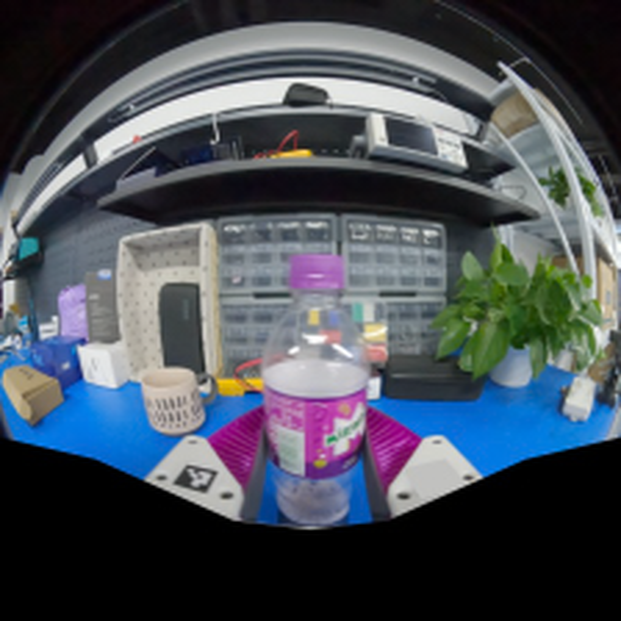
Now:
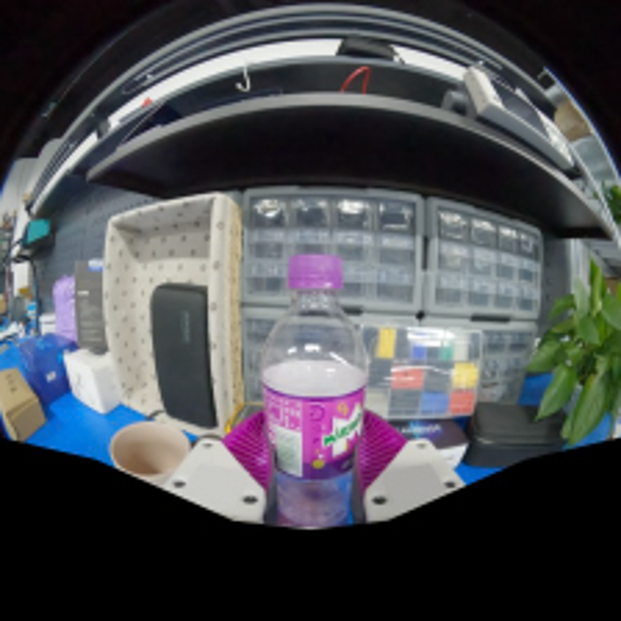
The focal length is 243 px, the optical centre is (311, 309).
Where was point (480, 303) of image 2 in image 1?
[388, 283]
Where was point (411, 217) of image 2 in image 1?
[328, 229]
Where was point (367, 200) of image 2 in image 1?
[297, 221]
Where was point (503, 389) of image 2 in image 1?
[420, 348]
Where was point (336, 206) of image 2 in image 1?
[277, 226]
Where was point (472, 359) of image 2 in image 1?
[379, 320]
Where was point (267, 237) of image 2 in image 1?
[233, 250]
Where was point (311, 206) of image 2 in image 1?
[261, 227]
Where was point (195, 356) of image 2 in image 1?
[191, 328]
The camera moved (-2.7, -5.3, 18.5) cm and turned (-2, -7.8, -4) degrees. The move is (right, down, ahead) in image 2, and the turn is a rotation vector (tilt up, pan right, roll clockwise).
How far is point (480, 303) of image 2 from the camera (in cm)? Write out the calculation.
Same point in image 1: (388, 283)
Lens distortion: too large to triangulate
Depth ≈ 32.6 cm
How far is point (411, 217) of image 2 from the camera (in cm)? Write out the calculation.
Same point in image 1: (328, 229)
Lens distortion: too large to triangulate
Depth ≈ 31.8 cm
